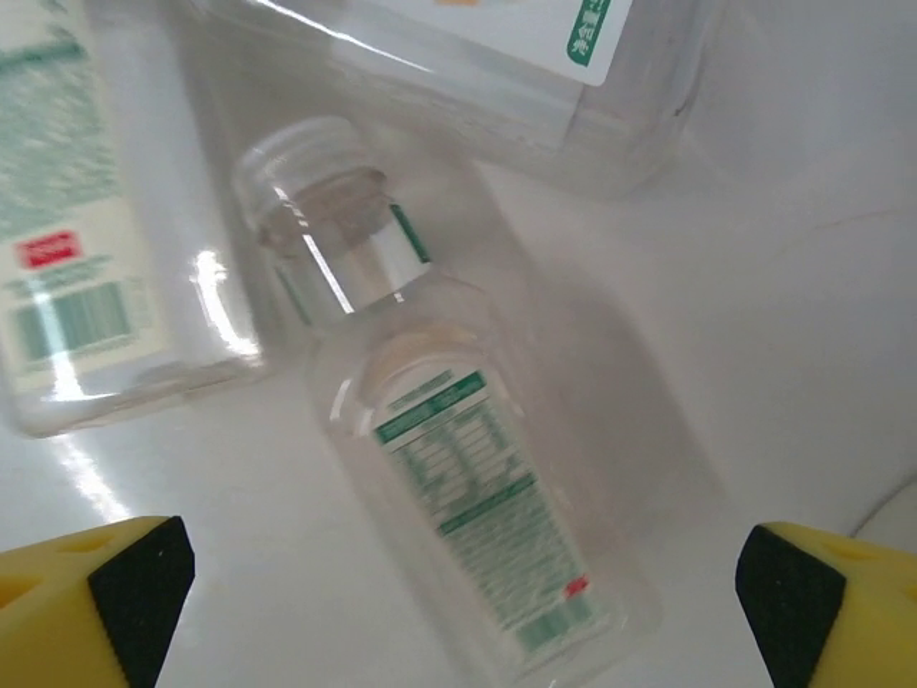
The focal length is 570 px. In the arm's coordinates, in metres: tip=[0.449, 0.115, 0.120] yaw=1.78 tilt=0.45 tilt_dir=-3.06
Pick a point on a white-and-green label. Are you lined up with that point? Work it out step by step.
White-and-green label: pixel (453, 445)
Where the gripper would land: (451, 481)
Offset right in the image: about 0.001 m
Offset up in the image: about 0.008 m
Image right, in the arm's axes = (cos(yaw), sin(yaw)) = (cos(1.78), sin(1.78)) = (-0.208, 0.978)
Image up, in the arm's axes = (-sin(yaw), cos(yaw)) = (-0.978, -0.208)
Move = offset right * image right + offset up * image up = 0.001 * (-0.208, 0.978) + 0.008 * (-0.978, -0.208) = (-0.008, -0.001) m
Goal = tip + move = (0.449, 0.115) + (-0.008, -0.001) = (0.441, 0.114) m
Distance to move = sqrt((-0.008)^2 + (-0.001)^2) = 0.008 m
Lined up (within 0.02 m)? 0.008 < 0.02, so yes
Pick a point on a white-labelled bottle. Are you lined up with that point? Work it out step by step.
White-labelled bottle: pixel (489, 509)
Where the gripper would land: (451, 481)
Offset right in the image: about 0.010 m
Offset up in the image: about -0.007 m
Image right, in the arm's axes = (cos(yaw), sin(yaw)) = (cos(1.78), sin(1.78)) = (-0.208, 0.978)
Image up, in the arm's axes = (-sin(yaw), cos(yaw)) = (-0.978, -0.208)
Move = offset right * image right + offset up * image up = 0.010 * (-0.208, 0.978) + (-0.007) * (-0.978, -0.208) = (0.005, 0.011) m
Goal = tip + move = (0.449, 0.115) + (0.005, 0.011) = (0.454, 0.126) m
Distance to move = sqrt(0.005^2 + 0.011^2) = 0.012 m
Lined up (within 0.02 m)? 0.012 < 0.02, so yes
